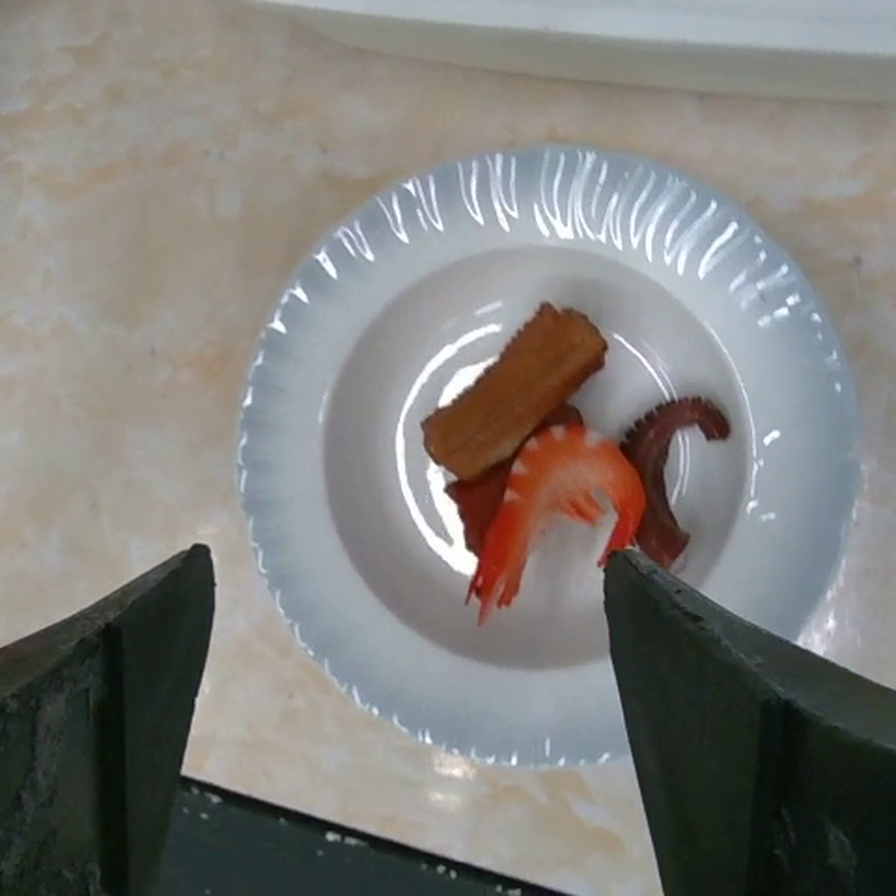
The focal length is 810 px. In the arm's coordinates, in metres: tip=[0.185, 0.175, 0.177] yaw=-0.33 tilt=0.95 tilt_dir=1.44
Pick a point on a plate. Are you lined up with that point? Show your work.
Plate: pixel (577, 228)
Where the gripper would land if it went straight down: (510, 534)
Error right in the picture ≈ 0.022 m
Error up in the picture ≈ 0.103 m
Picture right, in the arm's axes = (cos(yaw), sin(yaw)) = (cos(-0.33), sin(-0.33)) = (0.946, -0.324)
Picture up, in the arm's axes = (-sin(yaw), cos(yaw)) = (0.324, 0.946)
Move = error right × picture right + error up × picture up = 0.022 × (0.946, -0.324) + 0.103 × (0.324, 0.946) = (0.054, 0.090) m
New position = tip + move = (0.185, 0.175) + (0.054, 0.090) = (0.239, 0.265) m
Length of the move = √(0.054² + 0.090²) = 0.105 m
Lined up (within 0.02 m)? 0.105 ≥ 0.02, so no
